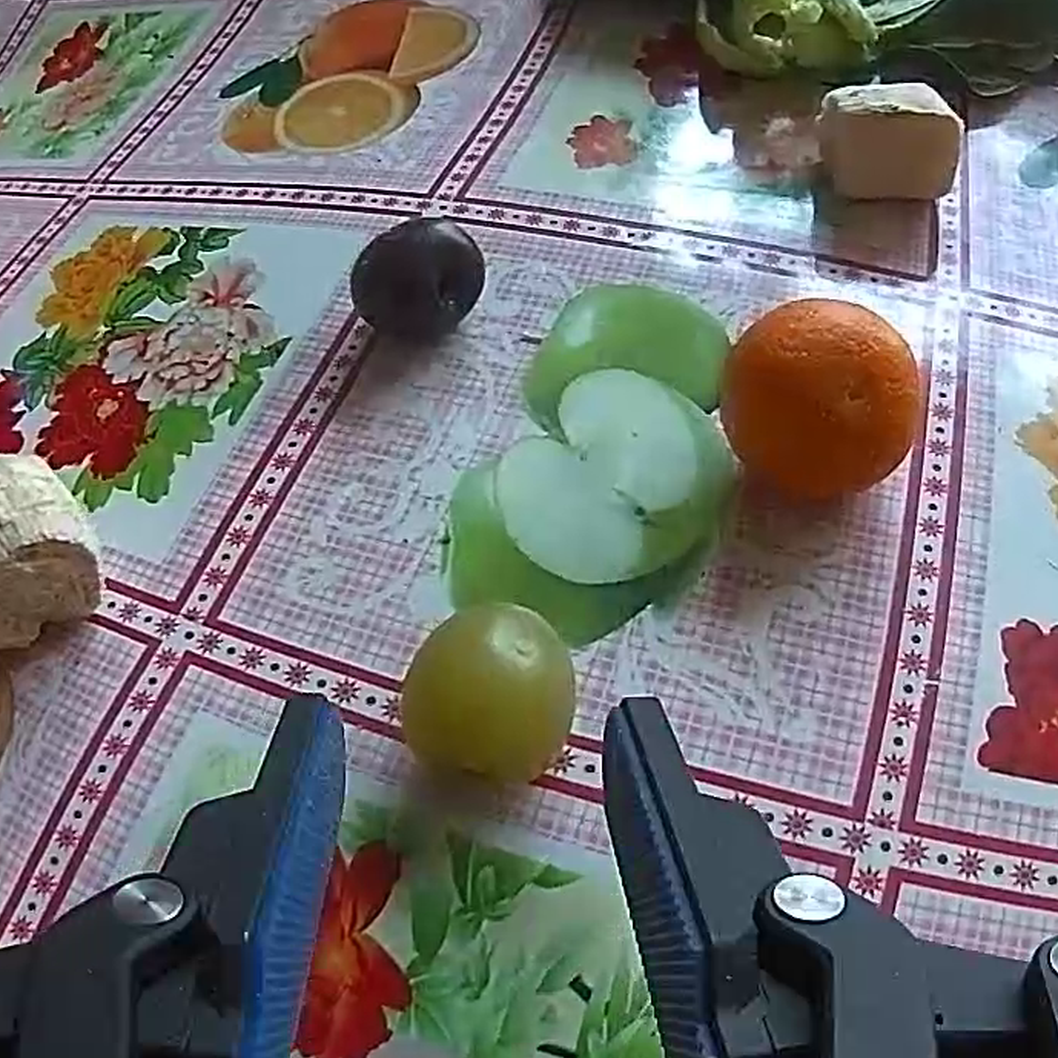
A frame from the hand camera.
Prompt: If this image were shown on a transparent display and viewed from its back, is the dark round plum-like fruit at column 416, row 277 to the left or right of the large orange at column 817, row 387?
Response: right

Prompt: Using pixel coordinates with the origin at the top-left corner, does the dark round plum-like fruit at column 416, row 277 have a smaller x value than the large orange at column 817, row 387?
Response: yes

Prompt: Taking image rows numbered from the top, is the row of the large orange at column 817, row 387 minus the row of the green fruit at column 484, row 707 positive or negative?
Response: negative

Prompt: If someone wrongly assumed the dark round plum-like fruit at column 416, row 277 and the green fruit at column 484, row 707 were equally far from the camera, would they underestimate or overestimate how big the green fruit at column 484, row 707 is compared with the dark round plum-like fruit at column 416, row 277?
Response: overestimate

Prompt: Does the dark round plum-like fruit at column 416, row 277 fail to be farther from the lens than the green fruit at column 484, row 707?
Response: no

